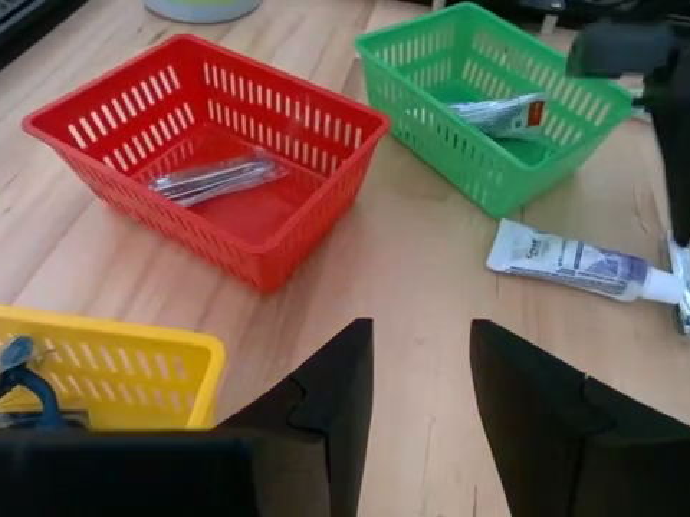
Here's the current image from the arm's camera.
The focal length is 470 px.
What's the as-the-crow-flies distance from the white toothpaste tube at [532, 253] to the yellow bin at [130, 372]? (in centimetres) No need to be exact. 21 centimetres
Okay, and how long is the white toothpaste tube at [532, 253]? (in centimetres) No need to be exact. 10 centimetres
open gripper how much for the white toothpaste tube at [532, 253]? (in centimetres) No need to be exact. 2 centimetres
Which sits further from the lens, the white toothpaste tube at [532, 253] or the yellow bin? the white toothpaste tube
